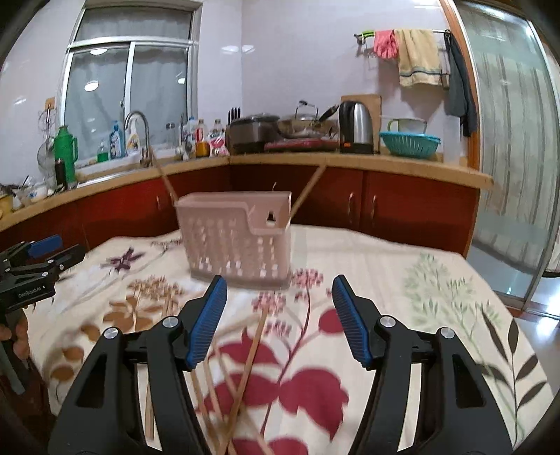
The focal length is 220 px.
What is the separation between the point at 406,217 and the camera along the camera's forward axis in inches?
23.03

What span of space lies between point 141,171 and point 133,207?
15.4 cm

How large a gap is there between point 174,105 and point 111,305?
5.557 ft

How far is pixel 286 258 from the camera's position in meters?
0.33

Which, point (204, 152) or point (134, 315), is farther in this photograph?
point (204, 152)

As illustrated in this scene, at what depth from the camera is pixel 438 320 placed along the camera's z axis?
0.755 feet

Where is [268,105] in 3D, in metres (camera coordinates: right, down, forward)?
(-0.092, -0.934, 1.492)

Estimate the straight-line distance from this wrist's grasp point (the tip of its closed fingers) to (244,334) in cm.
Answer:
17.0

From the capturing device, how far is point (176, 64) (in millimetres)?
1303

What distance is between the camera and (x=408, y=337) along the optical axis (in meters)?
0.06

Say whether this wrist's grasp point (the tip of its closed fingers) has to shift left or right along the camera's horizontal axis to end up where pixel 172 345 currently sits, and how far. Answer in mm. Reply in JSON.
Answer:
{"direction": "left", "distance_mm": 40}

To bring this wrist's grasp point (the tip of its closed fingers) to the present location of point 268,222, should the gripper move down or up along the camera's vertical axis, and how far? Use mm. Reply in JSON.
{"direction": "up", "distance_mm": 43}

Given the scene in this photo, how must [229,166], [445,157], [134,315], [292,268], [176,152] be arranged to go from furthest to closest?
[176,152] > [229,166] > [445,157] > [292,268] > [134,315]

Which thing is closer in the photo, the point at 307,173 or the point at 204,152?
the point at 307,173

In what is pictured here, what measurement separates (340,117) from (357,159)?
260 mm

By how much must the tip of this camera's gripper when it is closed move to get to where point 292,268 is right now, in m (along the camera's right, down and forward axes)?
(0.021, 0.044, 0.277)

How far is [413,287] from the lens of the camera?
314mm

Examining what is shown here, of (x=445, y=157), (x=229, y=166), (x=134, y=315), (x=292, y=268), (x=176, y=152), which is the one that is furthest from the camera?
(x=176, y=152)

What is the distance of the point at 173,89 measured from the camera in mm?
1362

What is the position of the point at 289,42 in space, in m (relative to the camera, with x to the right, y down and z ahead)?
(0.068, -1.364, 1.174)

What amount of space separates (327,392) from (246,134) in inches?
47.55

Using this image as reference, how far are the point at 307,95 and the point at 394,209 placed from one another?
1066mm

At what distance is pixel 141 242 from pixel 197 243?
1.076 feet

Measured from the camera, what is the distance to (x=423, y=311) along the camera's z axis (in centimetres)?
25.6

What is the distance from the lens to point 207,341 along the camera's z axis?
0.08m

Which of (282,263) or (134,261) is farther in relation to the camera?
(134,261)

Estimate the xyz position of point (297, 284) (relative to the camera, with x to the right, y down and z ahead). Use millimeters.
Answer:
(29, 99, 356)
